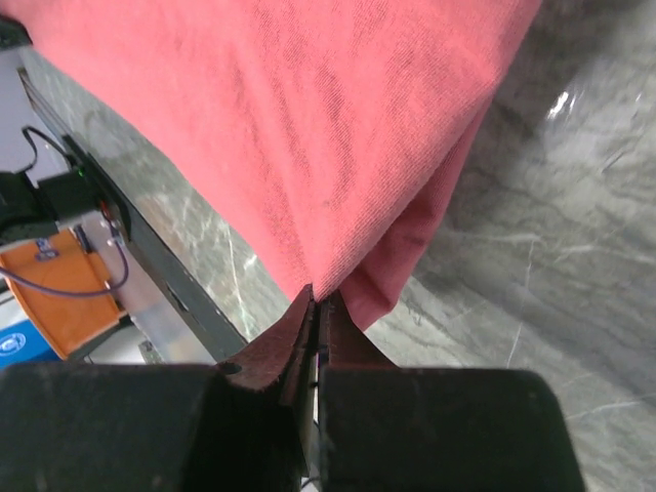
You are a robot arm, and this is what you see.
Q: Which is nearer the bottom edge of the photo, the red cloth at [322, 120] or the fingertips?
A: the fingertips
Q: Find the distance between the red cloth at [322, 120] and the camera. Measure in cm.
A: 13.5 cm
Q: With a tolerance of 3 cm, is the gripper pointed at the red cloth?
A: no
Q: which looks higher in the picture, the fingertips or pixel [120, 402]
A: the fingertips
